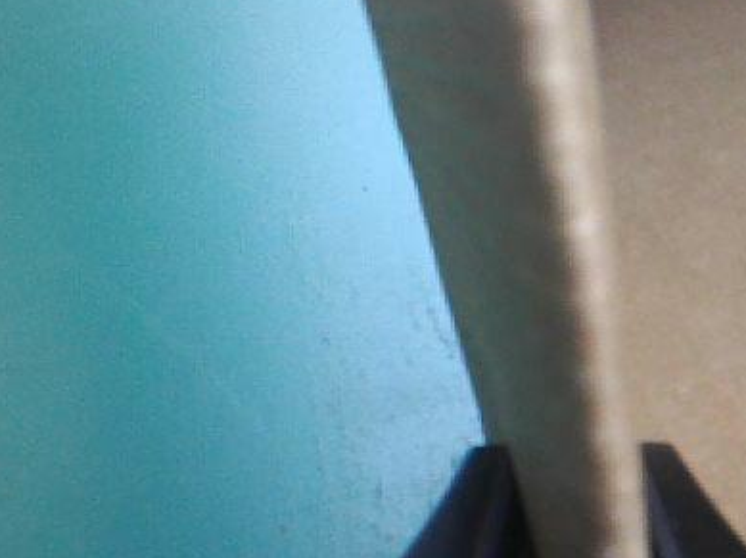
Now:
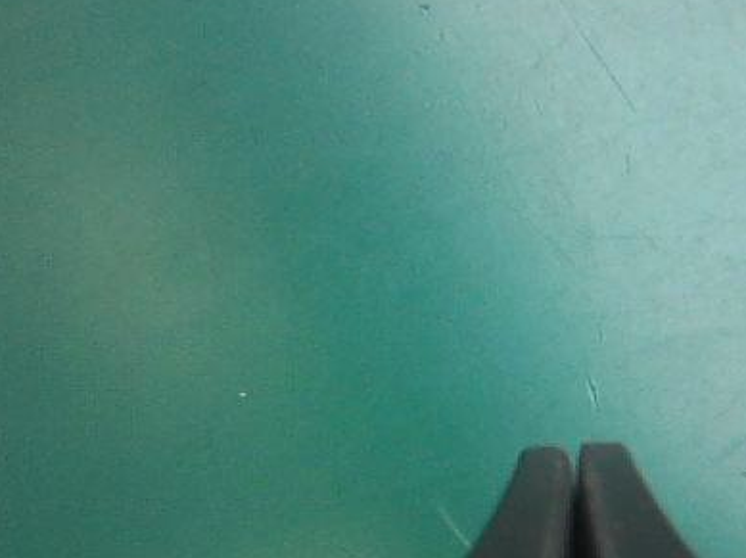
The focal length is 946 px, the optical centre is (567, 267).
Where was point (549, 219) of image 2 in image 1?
out of view
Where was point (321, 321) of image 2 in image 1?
out of view
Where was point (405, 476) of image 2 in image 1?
out of view
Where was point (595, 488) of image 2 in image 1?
on the gripper
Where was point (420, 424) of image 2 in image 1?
out of view
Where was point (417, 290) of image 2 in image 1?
out of view
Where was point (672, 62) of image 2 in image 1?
out of view
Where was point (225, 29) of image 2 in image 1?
out of view
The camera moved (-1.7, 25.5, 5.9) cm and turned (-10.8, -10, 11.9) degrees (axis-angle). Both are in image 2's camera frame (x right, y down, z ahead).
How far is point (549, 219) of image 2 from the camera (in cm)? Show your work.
Match in image 1: out of view, so can't triangulate
Depth ≈ 28.1 cm
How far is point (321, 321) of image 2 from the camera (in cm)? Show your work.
Match in image 1: out of view, so can't triangulate
Depth ≈ 28.2 cm
